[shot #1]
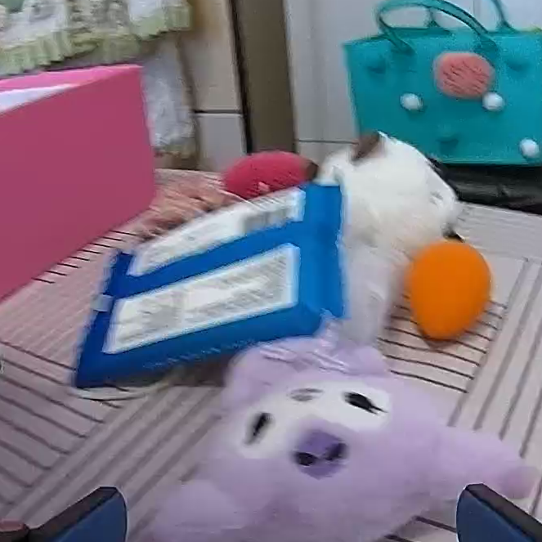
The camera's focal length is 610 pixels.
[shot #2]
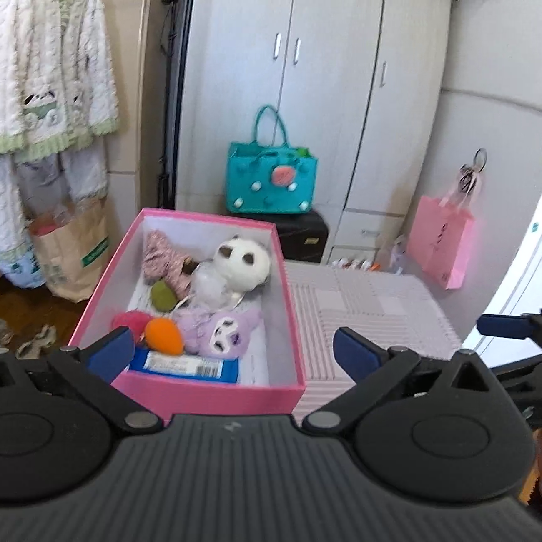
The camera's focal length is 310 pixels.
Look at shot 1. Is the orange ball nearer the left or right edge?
right
